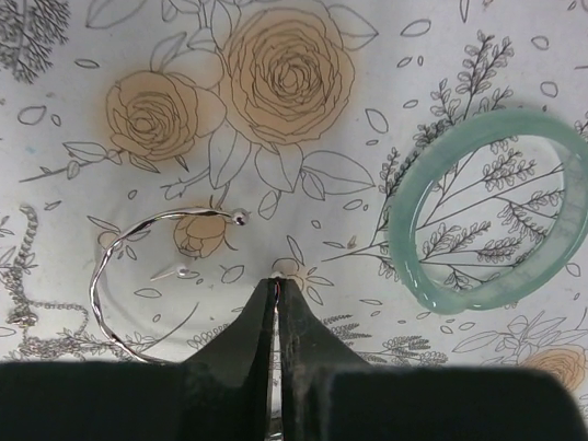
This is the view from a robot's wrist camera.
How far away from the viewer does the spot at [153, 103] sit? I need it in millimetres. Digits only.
124

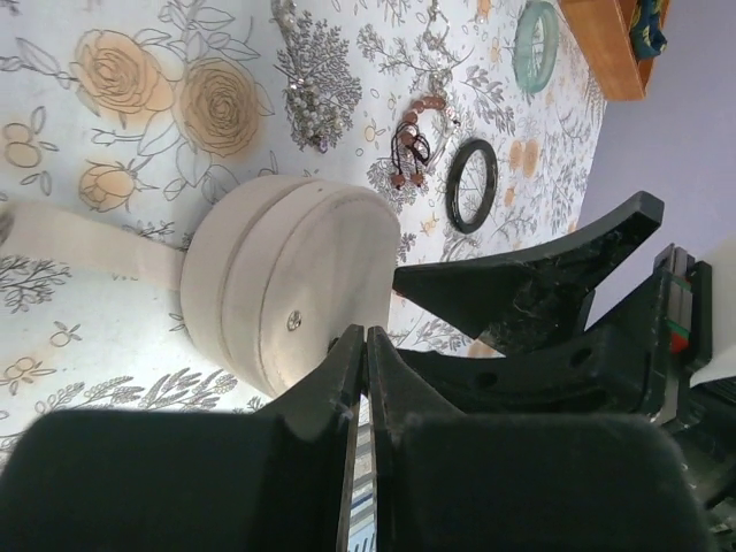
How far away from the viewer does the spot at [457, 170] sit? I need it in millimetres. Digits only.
340

